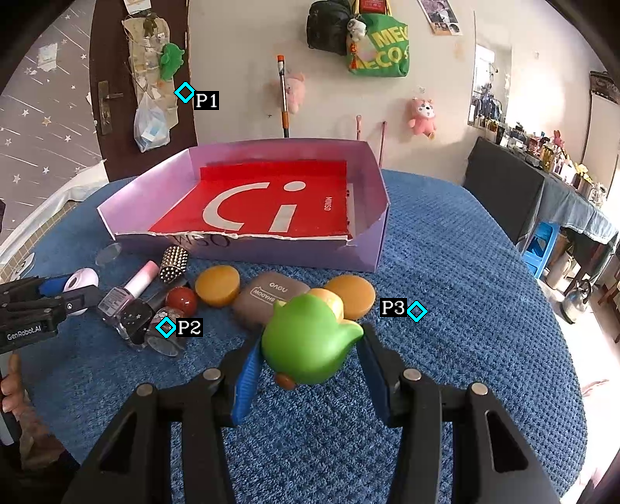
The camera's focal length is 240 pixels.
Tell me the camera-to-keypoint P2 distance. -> About 132 mm
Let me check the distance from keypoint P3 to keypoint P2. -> About 180 mm
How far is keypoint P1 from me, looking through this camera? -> About 1002 mm
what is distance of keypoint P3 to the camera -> About 169 mm
